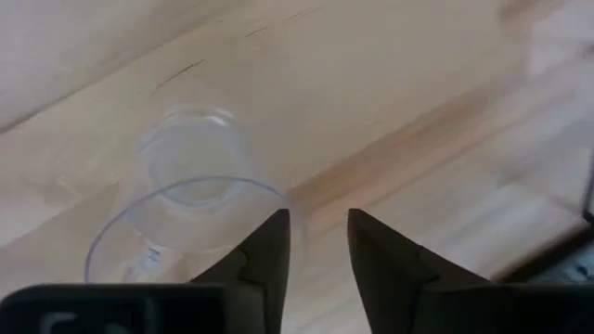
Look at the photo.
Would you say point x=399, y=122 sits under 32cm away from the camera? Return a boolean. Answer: True
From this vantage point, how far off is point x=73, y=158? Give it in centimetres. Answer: 15.0
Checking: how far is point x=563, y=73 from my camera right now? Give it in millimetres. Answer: 231
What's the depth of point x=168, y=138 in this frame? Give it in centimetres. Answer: 16.0
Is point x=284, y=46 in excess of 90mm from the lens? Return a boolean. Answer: True
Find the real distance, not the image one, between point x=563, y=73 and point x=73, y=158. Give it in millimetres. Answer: 336
